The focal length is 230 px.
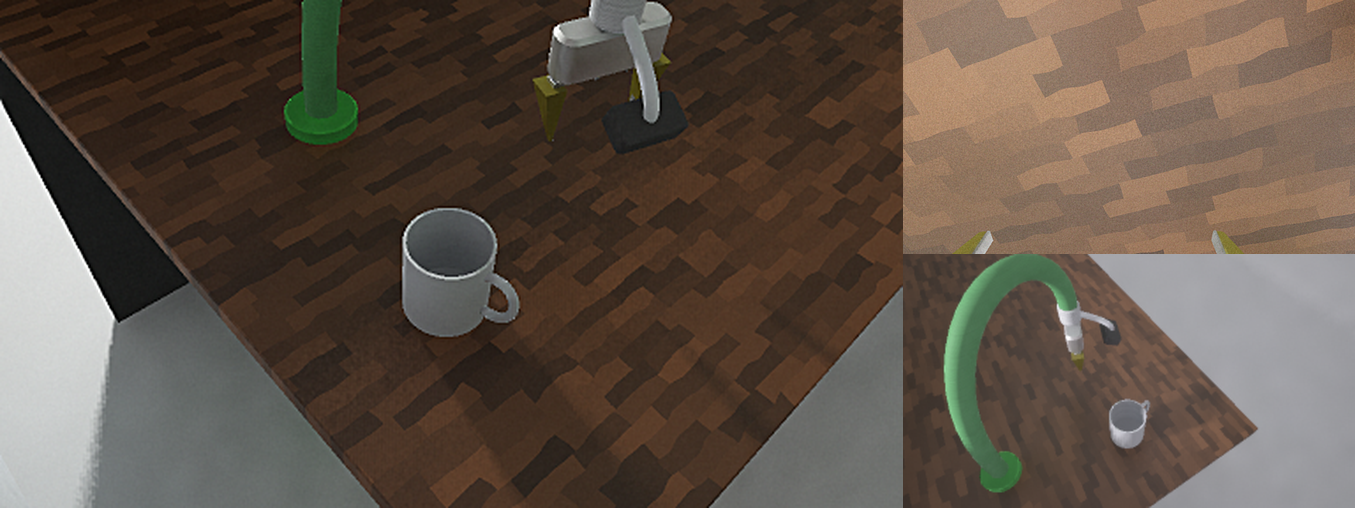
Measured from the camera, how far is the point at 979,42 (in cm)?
16.0

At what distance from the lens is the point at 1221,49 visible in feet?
0.516

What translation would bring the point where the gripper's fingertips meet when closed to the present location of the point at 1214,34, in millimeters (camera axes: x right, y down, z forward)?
(69, -108, 56)

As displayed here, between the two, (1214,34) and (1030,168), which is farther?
(1030,168)

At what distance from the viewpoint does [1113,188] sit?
0.690 feet

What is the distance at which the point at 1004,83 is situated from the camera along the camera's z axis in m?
0.172

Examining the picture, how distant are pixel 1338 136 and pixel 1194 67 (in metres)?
0.131

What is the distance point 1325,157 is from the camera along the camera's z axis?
190 mm

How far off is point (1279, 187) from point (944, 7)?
29.3 cm

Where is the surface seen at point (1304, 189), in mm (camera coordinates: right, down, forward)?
(156, 56, 204)

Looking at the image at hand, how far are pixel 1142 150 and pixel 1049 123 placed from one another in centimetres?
8.0

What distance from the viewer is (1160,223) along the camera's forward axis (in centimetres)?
22.7

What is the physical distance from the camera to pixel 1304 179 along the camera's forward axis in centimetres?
20.0

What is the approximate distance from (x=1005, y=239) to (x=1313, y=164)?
0.994 feet

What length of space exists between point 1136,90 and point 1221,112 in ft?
0.223

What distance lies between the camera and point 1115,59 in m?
0.162

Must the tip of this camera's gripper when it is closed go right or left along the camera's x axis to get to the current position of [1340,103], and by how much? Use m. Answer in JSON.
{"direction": "right", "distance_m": 0.169}

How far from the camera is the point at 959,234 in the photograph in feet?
0.792

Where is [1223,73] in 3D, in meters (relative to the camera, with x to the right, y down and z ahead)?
(0.068, -0.038, 0.164)

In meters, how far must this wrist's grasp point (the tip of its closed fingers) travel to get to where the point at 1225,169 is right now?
0.138

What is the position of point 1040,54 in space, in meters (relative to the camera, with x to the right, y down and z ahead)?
(-0.063, -0.051, 0.163)

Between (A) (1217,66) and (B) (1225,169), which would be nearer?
(A) (1217,66)

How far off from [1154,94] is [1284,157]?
12.3cm
